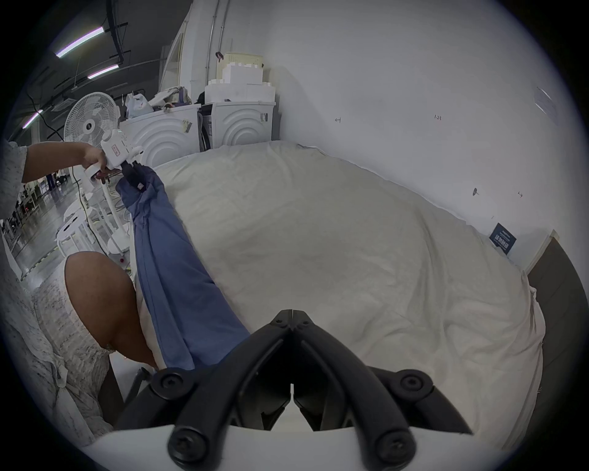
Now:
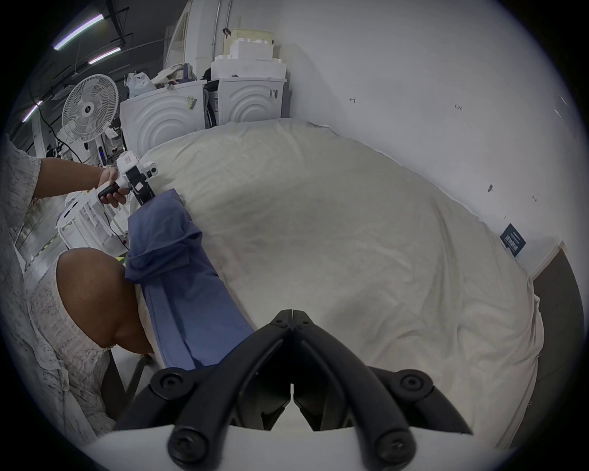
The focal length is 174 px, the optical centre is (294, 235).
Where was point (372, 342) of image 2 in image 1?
[359, 340]
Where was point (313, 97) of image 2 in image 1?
[301, 120]
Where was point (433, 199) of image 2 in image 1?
[417, 209]
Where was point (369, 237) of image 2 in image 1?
[352, 247]
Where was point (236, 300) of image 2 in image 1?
[231, 305]
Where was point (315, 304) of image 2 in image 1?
[303, 307]
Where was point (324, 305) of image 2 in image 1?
[311, 308]
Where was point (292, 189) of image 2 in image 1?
[281, 207]
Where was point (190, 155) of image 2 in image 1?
[186, 177]
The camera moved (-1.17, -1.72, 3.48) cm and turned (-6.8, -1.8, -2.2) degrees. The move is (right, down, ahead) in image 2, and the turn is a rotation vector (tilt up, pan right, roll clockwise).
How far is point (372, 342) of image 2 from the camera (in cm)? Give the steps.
Same point in image 1: (359, 340)
Lens distortion: too large to triangulate
Depth by eye ≈ 20.9 cm
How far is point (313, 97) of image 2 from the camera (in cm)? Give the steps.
Same point in image 1: (301, 120)
Lens distortion: too large to triangulate
Depth by eye ≈ 108.4 cm
